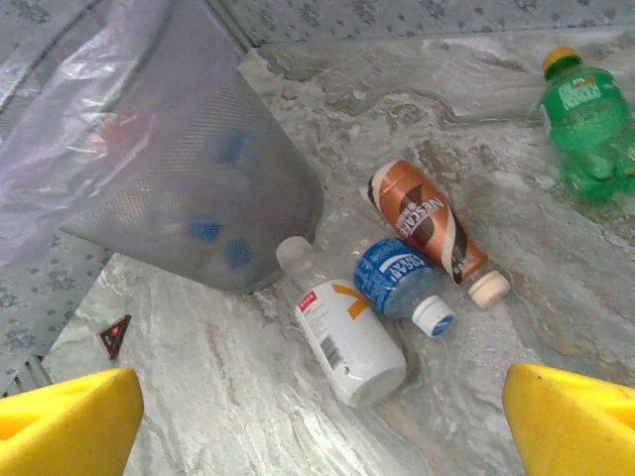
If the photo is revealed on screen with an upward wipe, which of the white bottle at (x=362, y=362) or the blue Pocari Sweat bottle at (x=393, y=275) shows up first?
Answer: the white bottle
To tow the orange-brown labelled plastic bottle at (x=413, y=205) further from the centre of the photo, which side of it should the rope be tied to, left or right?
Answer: right
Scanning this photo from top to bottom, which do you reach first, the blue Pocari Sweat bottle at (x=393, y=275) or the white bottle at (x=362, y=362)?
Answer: the blue Pocari Sweat bottle
